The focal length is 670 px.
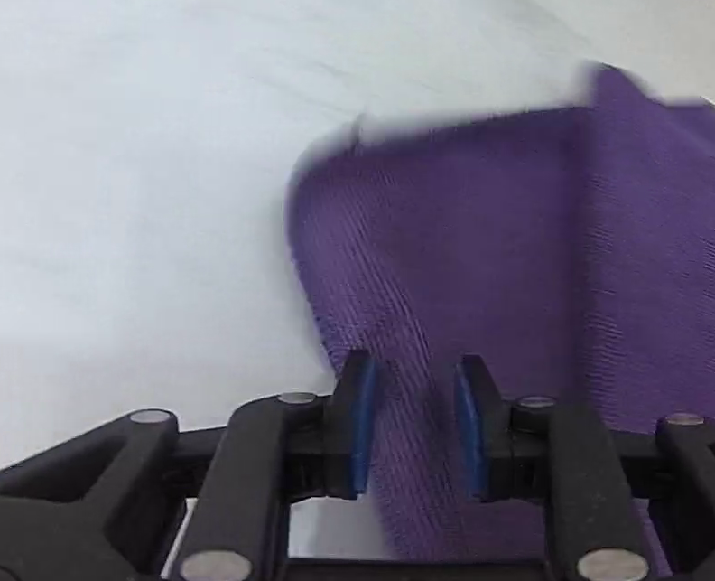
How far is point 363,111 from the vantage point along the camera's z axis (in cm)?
22.4

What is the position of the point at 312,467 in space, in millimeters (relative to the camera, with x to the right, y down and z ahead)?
(-7, 26, 98)

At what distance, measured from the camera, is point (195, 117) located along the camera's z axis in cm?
20.0

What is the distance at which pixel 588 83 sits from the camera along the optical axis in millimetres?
265

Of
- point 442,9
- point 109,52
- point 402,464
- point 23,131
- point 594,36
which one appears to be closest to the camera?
point 402,464

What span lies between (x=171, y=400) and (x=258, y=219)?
0.195 feet

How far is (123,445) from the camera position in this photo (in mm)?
89

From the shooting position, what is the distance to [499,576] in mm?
63

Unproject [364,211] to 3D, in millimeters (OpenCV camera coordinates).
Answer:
(2, -22, 189)

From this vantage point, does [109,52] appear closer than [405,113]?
Yes

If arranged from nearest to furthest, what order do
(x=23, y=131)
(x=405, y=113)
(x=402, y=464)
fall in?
(x=402, y=464) < (x=23, y=131) < (x=405, y=113)

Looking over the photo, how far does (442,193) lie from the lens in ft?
0.662

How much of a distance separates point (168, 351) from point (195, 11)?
0.129 meters

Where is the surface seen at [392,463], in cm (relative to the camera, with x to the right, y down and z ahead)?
(0.8, 4.1, 15.7)

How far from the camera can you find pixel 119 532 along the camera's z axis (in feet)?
0.238

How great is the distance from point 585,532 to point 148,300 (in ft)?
0.425

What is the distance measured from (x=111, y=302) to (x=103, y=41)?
9.6 centimetres

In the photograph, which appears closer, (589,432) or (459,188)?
(589,432)

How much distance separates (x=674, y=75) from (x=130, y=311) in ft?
0.964

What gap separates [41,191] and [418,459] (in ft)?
0.403

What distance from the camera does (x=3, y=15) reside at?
0.635ft

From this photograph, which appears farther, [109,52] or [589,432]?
[109,52]

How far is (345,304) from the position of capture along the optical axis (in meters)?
0.176
